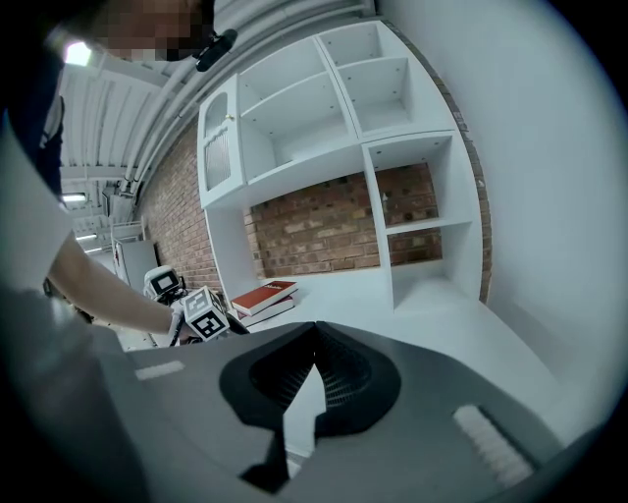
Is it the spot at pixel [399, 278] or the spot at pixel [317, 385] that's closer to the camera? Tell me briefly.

Pretty sure it's the spot at pixel [317, 385].

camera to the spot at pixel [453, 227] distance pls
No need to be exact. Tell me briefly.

About 380 mm.

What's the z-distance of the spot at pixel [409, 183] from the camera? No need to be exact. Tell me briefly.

I'd say 555 mm.

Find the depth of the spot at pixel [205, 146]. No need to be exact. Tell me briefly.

The camera is 508 mm from the spot at pixel [205, 146].

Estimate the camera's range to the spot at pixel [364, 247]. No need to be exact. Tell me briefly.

676 mm, roughly.

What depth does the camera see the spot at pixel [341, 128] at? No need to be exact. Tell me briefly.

The depth is 535 mm.

